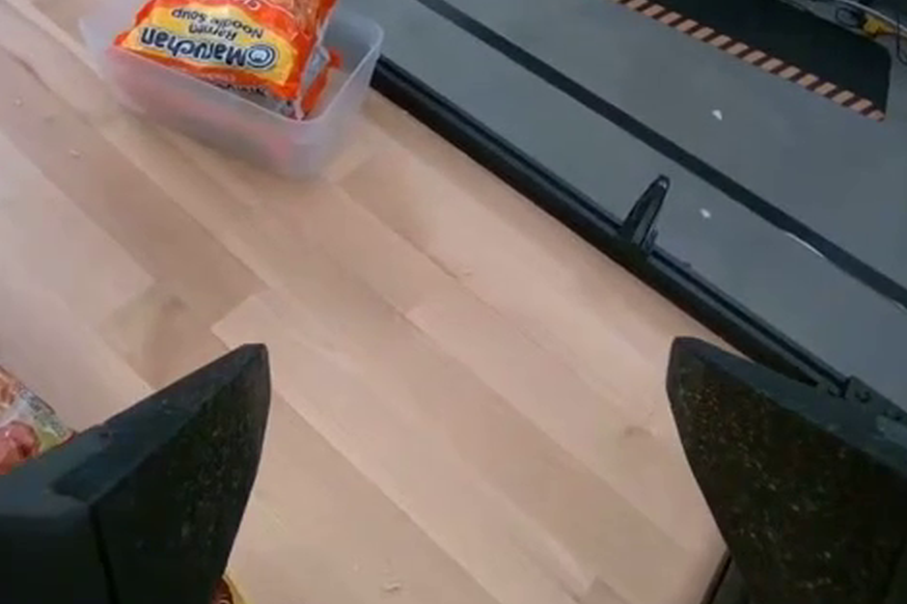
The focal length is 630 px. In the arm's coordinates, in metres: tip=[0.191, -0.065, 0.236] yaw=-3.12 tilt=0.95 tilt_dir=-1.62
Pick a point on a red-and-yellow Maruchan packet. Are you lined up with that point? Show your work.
Red-and-yellow Maruchan packet: at (230, 26)
Where the gripper would land if it went straight down: (377, 572)
Gap right in the image ≈ -0.113 m
Gap up in the image ≈ 0.319 m
Image right, in the arm's axes = (cos(yaw), sin(yaw)) = (cos(-3.12), sin(-3.12)) = (-1.000, -0.022)
Image up, in the arm's axes = (-sin(yaw), cos(yaw)) = (0.022, -1.000)
Move = gap right × image right + gap up × image up = -0.113 × (-1.000, -0.022) + 0.319 × (0.022, -1.000) = (0.120, -0.317) m
Target = tip + move = (0.191, -0.065) + (0.120, -0.317) = (0.311, -0.382) m
Length of the move = √(0.120² + (-0.317)²) = 0.339 m
Lined up (within 0.02 m)? 0.339 ≥ 0.02, so no
